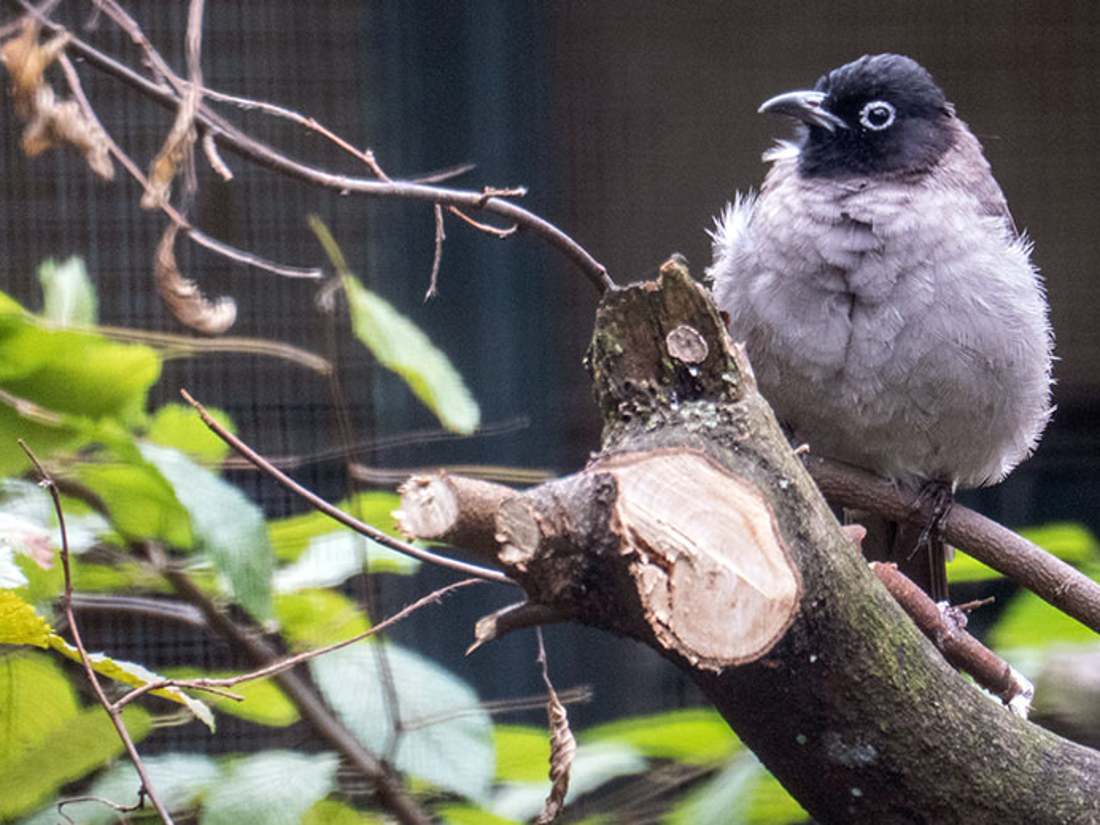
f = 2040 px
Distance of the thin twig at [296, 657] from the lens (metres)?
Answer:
The depth of the thin twig at [296, 657] is 0.446m.
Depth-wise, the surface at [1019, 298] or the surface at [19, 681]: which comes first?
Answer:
Between the surface at [1019, 298] and the surface at [19, 681], the one that comes first in depth is the surface at [19, 681].
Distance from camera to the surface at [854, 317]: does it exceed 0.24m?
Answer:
Yes.
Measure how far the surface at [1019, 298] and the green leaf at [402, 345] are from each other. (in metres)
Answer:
Measured in 3D, the distance from the surface at [1019, 298] to the green leaf at [402, 345] is 0.209m.
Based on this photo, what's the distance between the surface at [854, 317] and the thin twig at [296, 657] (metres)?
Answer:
Going straight from the surface at [854, 317] to the thin twig at [296, 657] covers 0.209m.
